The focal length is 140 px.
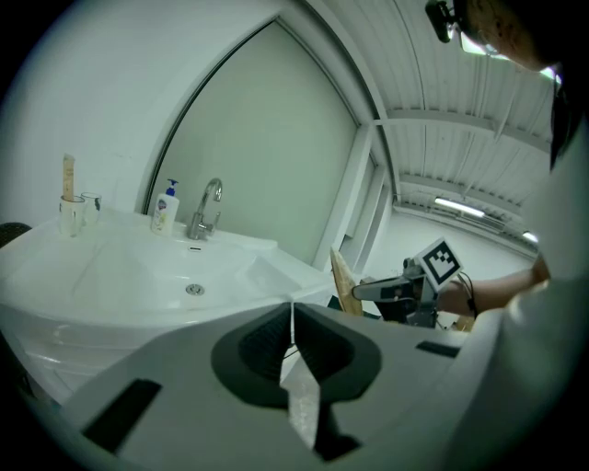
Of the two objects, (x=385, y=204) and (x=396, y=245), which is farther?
(x=396, y=245)

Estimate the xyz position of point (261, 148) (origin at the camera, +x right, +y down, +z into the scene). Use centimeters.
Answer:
(-20.5, -55.1, 77.8)

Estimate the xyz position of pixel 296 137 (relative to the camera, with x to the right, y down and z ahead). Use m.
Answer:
(0.018, -0.750, 0.927)

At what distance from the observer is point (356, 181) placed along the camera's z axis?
1.516 m

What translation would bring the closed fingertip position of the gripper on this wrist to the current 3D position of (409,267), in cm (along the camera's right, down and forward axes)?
(20.9, 0.6, 10.6)

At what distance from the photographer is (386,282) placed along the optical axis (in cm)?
21.2

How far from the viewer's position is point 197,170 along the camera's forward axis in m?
0.575

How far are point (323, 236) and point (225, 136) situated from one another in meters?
1.353

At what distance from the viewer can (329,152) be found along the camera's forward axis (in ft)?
4.087

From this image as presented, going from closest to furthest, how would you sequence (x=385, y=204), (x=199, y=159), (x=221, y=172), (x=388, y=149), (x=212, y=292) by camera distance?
(x=212, y=292) < (x=199, y=159) < (x=221, y=172) < (x=388, y=149) < (x=385, y=204)

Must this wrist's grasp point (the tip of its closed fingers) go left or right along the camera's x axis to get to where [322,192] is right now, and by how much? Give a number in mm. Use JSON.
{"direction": "right", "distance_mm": 279}

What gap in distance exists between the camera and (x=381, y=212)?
286.1 centimetres

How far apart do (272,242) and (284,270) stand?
1.096ft

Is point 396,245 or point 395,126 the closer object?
point 395,126

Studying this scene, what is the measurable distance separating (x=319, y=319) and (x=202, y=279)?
1.838ft

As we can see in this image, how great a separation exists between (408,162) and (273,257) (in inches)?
125.73

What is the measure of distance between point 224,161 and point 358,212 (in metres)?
2.169

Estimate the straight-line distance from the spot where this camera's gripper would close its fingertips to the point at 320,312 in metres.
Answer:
0.025

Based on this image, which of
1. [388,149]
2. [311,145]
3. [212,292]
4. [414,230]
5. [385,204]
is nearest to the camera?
[212,292]

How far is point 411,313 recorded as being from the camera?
0.177 meters

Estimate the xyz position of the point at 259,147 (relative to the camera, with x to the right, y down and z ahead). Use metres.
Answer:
(-0.215, -0.551, 0.768)

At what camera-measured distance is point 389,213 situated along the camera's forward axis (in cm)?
357.8

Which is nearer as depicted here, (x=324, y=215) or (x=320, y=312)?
(x=320, y=312)

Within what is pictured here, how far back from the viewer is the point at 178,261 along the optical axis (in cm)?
40.8

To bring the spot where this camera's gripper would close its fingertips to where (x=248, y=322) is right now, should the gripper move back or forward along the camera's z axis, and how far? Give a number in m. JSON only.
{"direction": "back", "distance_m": 0.038}

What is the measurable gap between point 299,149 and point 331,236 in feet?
3.221

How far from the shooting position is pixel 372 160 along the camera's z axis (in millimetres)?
2111
